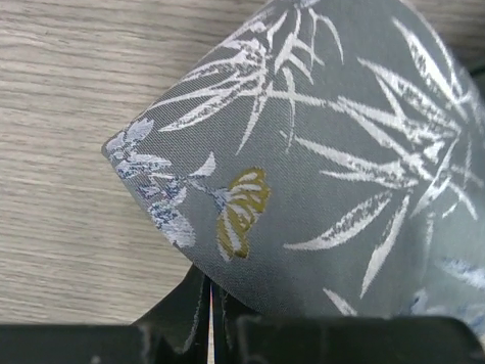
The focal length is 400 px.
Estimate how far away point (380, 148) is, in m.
0.077
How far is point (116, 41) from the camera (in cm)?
13.2
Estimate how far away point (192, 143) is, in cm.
8.0
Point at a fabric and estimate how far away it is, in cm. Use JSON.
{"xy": [328, 168], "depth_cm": 7.6}
